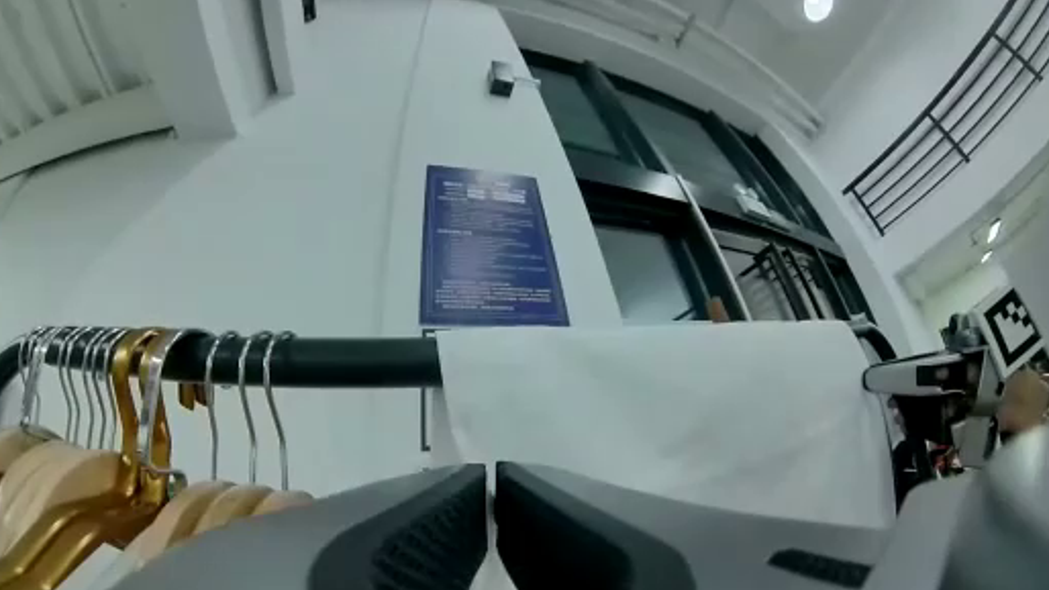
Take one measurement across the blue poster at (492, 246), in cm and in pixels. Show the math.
Actual size ≈ 28.6 cm
Opposite edges: (423, 246), (550, 246)
Apparent size = 550 - 423 = 127 px
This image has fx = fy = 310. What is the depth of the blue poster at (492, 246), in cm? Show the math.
Distance from the camera = focal length · actual size / apparent size = 310 · 28.6 / 127 = 69.8 cm
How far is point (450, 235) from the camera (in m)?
0.654
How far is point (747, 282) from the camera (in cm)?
148.4
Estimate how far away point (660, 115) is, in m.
2.501
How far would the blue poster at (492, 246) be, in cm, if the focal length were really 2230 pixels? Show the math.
Distance from the camera = focal length · actual size / apparent size = 2230 · 28.6 / 127 = 502.2 cm
